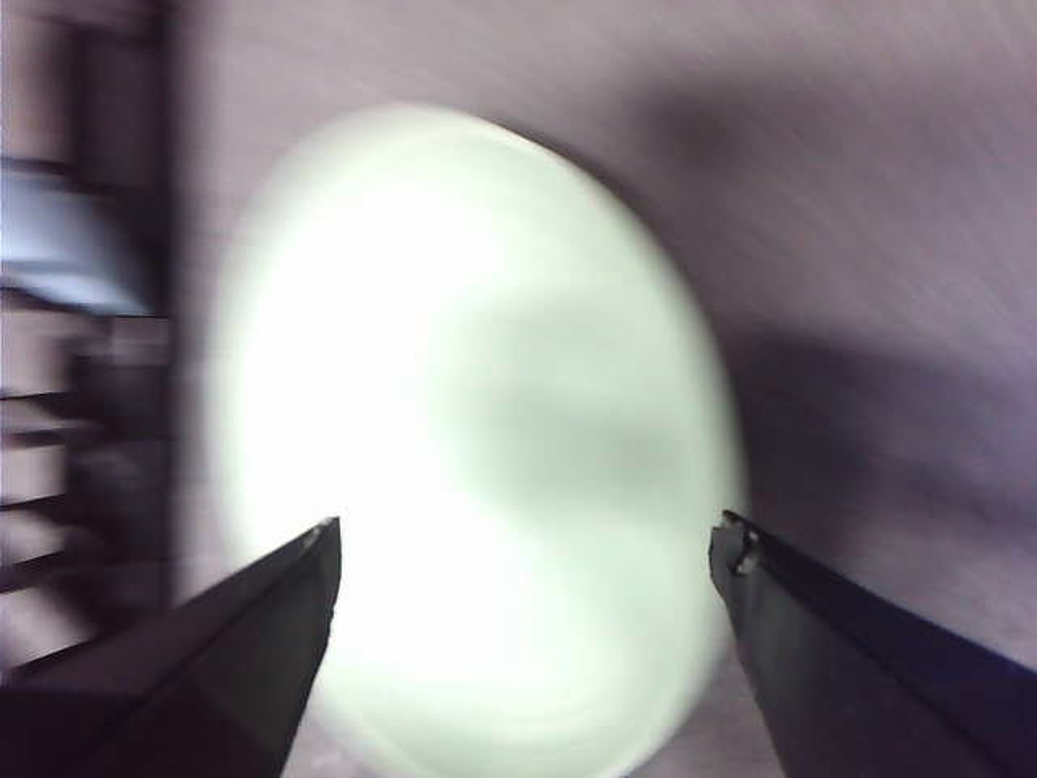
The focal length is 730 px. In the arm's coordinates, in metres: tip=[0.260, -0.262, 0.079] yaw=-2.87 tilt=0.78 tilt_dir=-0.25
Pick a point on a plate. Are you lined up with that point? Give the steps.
Plate: pixel (472, 440)
Spot straight below the gripper: (702, 497)
Gap right in the picture ≈ -0.082 m
Gap up in the picture ≈ 0.011 m
Picture right, in the arm's axes = (cos(yaw), sin(yaw)) = (cos(-2.87), sin(-2.87)) = (-0.963, -0.268)
Picture up, in the arm's axes = (-sin(yaw), cos(yaw)) = (0.268, -0.963)
Move = gap right · picture right + gap up · picture up = -0.082 · (-0.963, -0.268) + 0.011 · (0.268, -0.963) = (0.082, 0.011) m
Goal = tip + move = (0.260, -0.262) + (0.082, 0.011) = (0.342, -0.251) m
Distance to move = √(0.082² + 0.011²) = 0.083 m
Lined up (within 0.02 m)? 0.083 ≥ 0.02, so no
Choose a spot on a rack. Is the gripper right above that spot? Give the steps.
Rack: pixel (81, 407)
Spot straight below the gripper: (702, 497)
Gap right in the picture ≈ -0.331 m
Gap up in the picture ≈ 0.020 m
Picture right, in the arm's axes = (cos(yaw), sin(yaw)) = (cos(-2.87), sin(-2.87)) = (-0.963, -0.268)
Picture up, in the arm's axes = (-sin(yaw), cos(yaw)) = (0.268, -0.963)
Move = gap right · picture right + gap up · picture up = -0.331 · (-0.963, -0.268) + 0.020 · (0.268, -0.963) = (0.324, 0.069) m
Goal = tip + move = (0.260, -0.262) + (0.324, 0.069) = (0.584, -0.193) m
Distance to move = √(0.324² + 0.069²) = 0.331 m
Lined up (within 0.02 m)? 0.331 ≥ 0.02, so no
